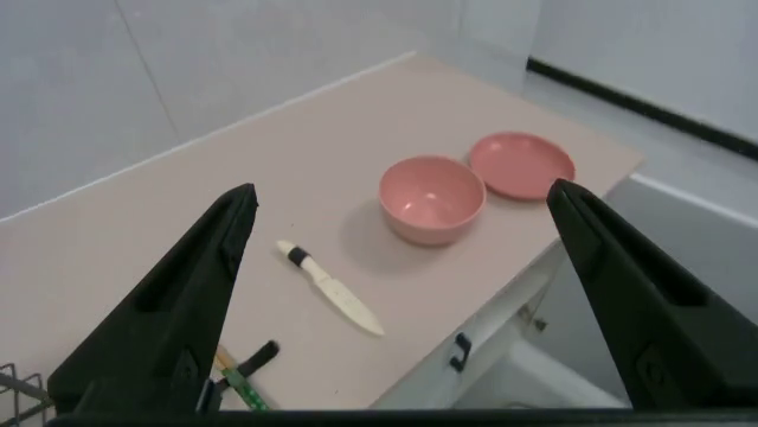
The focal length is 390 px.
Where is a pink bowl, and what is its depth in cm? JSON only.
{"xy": [432, 193], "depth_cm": 60.4}
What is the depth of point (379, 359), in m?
0.44
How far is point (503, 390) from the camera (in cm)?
114.2
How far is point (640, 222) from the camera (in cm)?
71.2
